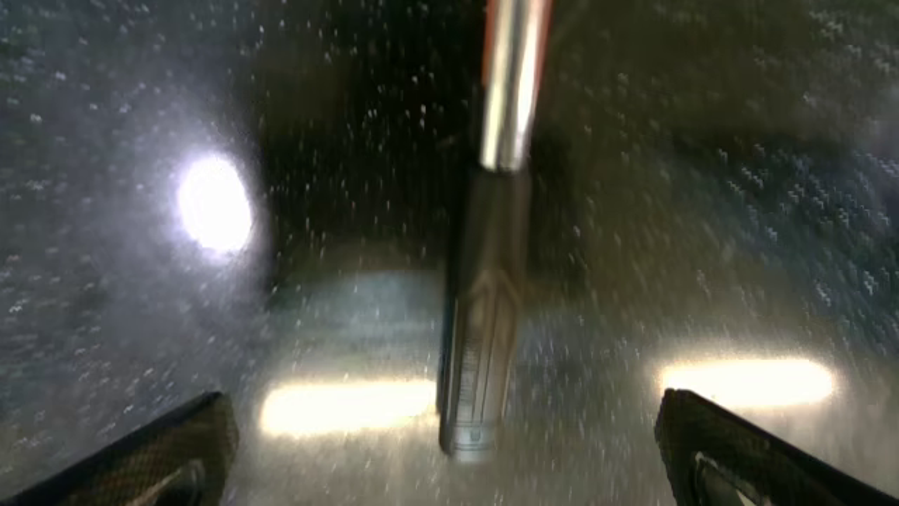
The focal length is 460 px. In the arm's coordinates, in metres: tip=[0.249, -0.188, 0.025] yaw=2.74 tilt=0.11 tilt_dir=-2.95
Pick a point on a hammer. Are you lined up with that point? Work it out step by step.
Hammer: pixel (483, 281)
Where the gripper would land: (441, 337)
Offset right in the picture ≈ 0.009 m
Offset up in the picture ≈ 0.019 m
Picture right, in the arm's axes = (cos(yaw), sin(yaw)) = (cos(2.74), sin(2.74)) = (-0.920, 0.391)
Picture up, in the arm's axes = (-sin(yaw), cos(yaw)) = (-0.391, -0.920)
Move = offset right * picture right + offset up * picture up = 0.009 * (-0.920, 0.391) + 0.019 * (-0.391, -0.920) = (-0.016, -0.014) m
Target = tip + move = (0.249, -0.188) + (-0.016, -0.014) = (0.233, -0.202) m
Length of the move = sqrt((-0.016)^2 + (-0.014)^2) = 0.021 m
Lined up (within 0.02 m)? 0.021 >= 0.02, so no
